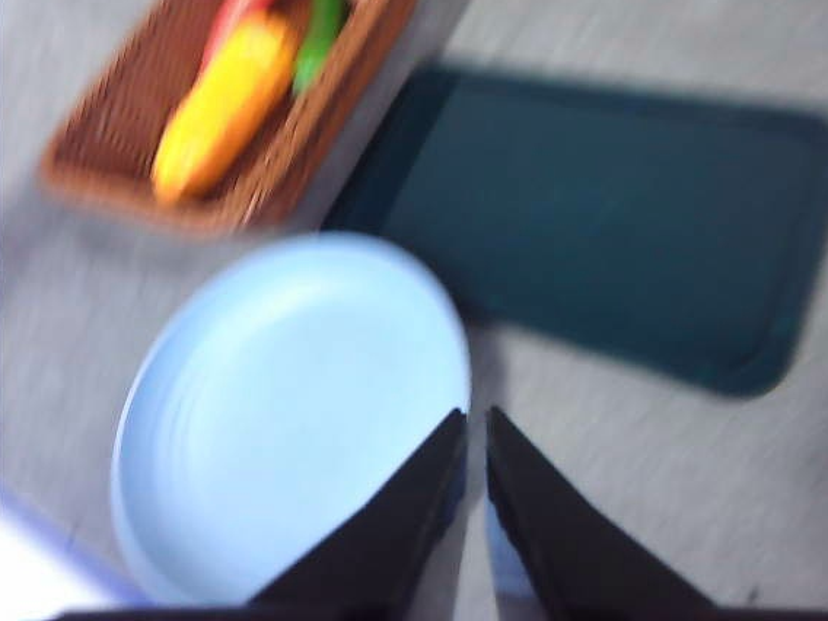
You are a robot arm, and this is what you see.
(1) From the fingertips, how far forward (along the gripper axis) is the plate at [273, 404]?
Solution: 0.207m
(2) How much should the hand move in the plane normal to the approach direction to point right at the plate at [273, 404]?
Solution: 0.110m to the left and 0.128m down
